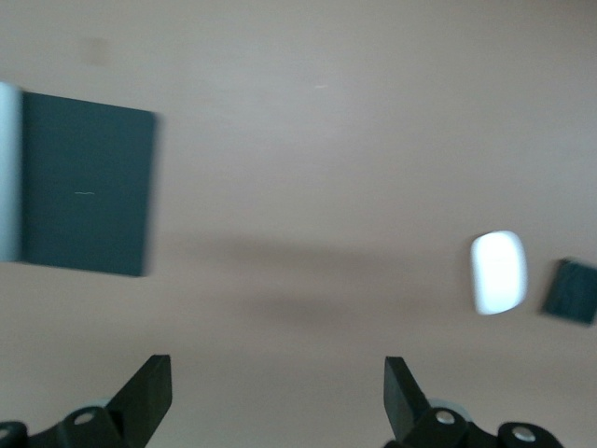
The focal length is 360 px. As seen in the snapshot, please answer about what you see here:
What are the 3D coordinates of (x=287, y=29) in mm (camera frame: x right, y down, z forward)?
(-16, -227, 411)

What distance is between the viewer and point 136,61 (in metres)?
0.41

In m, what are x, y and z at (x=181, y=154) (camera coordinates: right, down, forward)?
(-0.143, -0.088, 0.430)

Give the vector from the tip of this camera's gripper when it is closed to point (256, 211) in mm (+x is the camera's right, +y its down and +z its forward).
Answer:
(-46, -83, 286)

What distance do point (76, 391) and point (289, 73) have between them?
1.623 ft

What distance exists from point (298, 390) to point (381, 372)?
11.9cm

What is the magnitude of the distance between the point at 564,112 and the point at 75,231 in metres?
0.63

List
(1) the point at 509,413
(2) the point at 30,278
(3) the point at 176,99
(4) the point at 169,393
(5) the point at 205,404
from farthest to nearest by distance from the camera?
(1) the point at 509,413, (5) the point at 205,404, (2) the point at 30,278, (3) the point at 176,99, (4) the point at 169,393

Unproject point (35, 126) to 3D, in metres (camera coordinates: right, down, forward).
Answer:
(-0.304, -0.116, 0.410)

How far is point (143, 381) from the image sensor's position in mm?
127

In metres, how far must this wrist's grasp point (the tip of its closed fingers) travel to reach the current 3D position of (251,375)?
0.36

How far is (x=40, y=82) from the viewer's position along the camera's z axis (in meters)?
0.40

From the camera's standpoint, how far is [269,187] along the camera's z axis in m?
0.45

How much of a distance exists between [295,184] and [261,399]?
0.992 feet

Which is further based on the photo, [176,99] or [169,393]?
[176,99]

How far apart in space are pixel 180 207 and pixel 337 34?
27.6cm

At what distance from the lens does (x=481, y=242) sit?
47.7 centimetres

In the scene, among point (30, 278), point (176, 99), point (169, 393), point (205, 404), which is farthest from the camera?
point (205, 404)

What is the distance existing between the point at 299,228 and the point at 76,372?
35.2cm

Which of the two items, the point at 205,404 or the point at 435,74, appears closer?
the point at 435,74

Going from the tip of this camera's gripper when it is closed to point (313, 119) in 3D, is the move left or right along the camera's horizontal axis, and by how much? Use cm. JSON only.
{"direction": "right", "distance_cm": 2.5}

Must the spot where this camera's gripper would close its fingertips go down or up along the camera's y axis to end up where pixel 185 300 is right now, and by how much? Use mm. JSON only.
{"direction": "down", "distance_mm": 31}

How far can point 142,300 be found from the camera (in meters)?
0.46

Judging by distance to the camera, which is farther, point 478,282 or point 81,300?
point 478,282

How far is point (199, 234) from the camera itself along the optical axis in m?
0.45

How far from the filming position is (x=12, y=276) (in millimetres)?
442

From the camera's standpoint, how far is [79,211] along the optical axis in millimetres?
432
